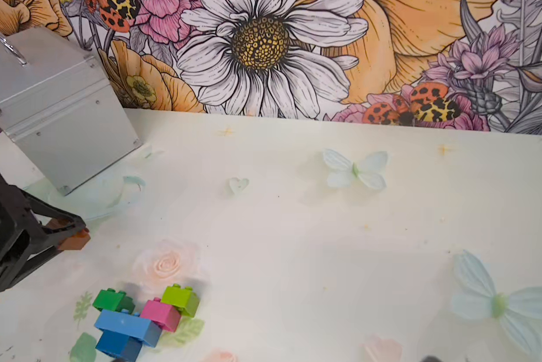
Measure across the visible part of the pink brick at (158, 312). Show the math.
Actual size ≈ 4.2 cm
Edge pixels: (144, 305), (178, 323)
Size in the image = √((178 - 144)² + (323 - 305)²) = 38 px
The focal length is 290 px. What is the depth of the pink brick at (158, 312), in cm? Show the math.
Distance = focal length × actual size / size in the image = 290 × 4.2 / 38 = 32.1 cm
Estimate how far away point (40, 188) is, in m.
0.517
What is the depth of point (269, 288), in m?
0.360
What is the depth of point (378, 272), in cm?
35.8
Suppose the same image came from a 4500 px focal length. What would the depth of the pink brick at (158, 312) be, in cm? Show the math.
Distance = focal length × actual size / size in the image = 4500 × 4.2 / 38 = 497.4 cm
